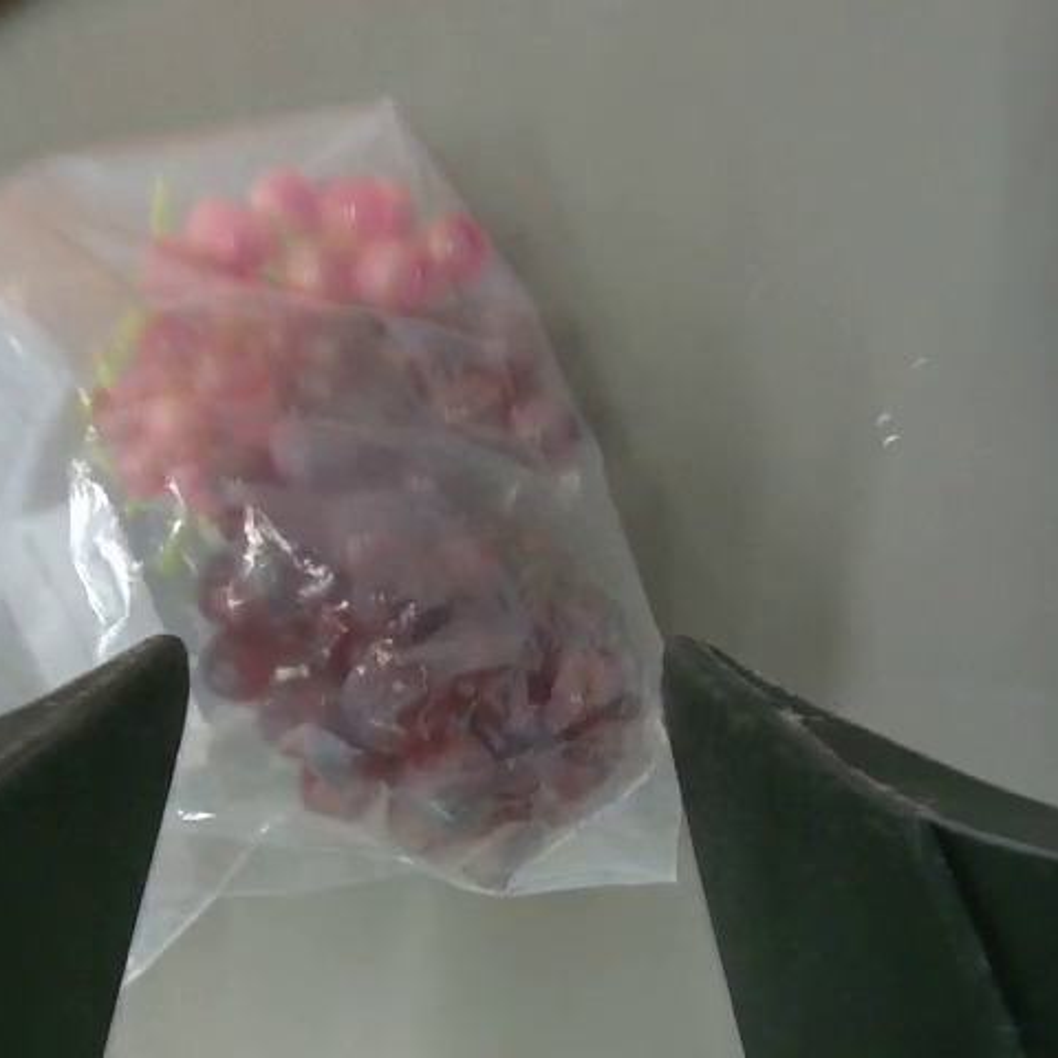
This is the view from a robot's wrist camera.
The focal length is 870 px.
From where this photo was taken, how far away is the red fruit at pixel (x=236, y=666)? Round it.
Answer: 19 centimeters
